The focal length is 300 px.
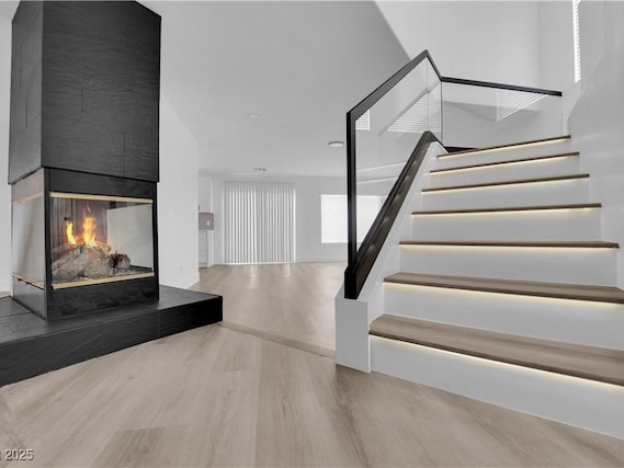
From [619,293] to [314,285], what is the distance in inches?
144

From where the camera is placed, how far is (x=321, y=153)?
6.31 metres

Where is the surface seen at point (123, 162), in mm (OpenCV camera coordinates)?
(-1274, -483, 2102)

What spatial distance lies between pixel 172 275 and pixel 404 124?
334cm

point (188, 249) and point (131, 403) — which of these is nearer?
point (131, 403)

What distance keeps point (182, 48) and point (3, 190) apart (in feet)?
10.1

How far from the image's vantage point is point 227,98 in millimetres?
3668

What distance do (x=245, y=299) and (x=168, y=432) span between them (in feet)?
8.06

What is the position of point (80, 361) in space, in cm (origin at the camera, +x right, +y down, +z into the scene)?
(-125, 69, 169)

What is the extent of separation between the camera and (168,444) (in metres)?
1.02

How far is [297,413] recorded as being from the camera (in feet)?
3.87

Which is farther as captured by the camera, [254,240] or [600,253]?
[254,240]

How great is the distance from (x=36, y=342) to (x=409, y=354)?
182cm

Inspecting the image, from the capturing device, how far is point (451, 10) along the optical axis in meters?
3.32

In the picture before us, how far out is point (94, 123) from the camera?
1953 millimetres

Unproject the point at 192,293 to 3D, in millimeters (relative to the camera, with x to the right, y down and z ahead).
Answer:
(-1004, 500, 2599)

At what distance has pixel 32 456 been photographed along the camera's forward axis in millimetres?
983

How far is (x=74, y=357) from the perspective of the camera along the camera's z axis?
1663 mm

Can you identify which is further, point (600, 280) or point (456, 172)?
point (456, 172)

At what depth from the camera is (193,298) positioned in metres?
2.39

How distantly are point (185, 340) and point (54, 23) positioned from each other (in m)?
2.04

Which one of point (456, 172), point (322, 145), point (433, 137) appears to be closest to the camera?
point (456, 172)

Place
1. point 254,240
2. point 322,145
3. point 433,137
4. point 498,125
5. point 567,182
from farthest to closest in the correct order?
point 254,240
point 322,145
point 498,125
point 433,137
point 567,182
